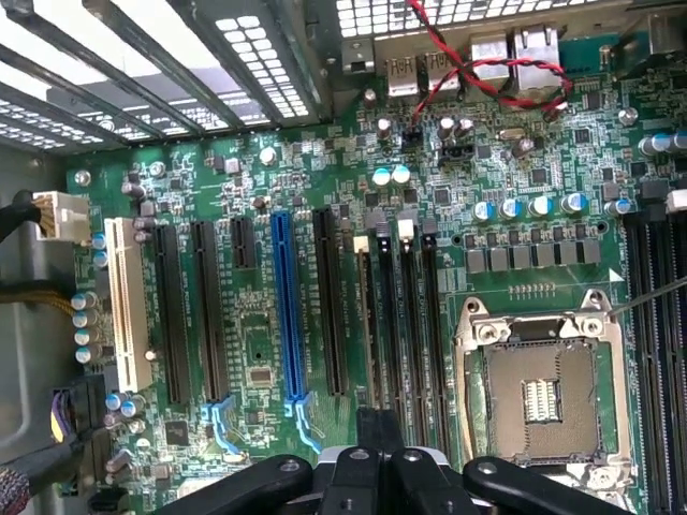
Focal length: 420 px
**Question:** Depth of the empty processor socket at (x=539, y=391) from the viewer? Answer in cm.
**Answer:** 20.0

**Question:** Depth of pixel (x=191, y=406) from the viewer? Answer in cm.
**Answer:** 21.9

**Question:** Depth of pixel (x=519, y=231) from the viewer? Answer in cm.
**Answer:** 20.1

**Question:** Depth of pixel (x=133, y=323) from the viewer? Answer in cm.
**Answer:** 20.7

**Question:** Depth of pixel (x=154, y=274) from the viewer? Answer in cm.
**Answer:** 21.9

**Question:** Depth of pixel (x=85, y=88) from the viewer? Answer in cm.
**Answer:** 15.2

